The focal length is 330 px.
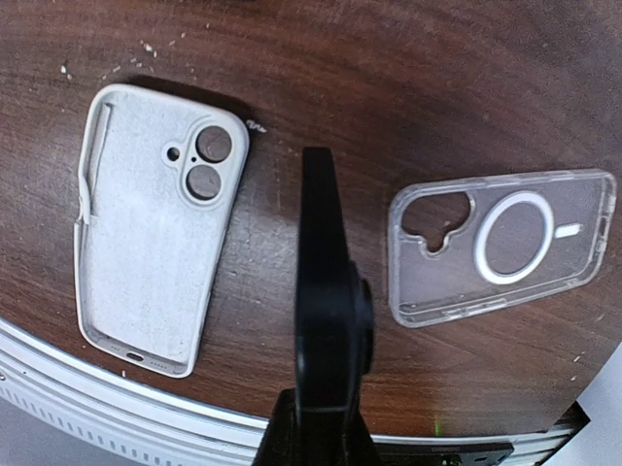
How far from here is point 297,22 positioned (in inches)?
4.62

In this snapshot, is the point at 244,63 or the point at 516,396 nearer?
the point at 244,63

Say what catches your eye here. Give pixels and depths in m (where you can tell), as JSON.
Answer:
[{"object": "white ring", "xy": [501, 243]}, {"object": "dark brown wooden table", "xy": [321, 58], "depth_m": 0.124}, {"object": "white soft phone case", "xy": [155, 243], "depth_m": 0.148}]

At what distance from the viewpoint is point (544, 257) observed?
0.165m

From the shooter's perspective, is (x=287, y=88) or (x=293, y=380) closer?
(x=287, y=88)

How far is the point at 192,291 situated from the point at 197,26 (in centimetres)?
12.6

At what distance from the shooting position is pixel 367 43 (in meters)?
0.122

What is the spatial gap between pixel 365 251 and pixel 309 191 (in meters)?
0.090

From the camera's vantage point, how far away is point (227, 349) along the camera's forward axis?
177 mm

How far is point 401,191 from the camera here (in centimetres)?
14.7

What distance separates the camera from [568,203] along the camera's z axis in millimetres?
153

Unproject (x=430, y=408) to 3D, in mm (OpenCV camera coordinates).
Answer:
(85, 132, 210)

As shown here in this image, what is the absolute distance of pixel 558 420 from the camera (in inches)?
10.74

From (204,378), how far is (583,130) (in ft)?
0.892

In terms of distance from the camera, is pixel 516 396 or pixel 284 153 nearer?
pixel 284 153

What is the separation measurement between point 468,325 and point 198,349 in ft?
0.529

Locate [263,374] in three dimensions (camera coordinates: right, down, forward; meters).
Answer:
(-0.031, 0.087, 0.185)

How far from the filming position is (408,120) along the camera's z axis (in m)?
0.135
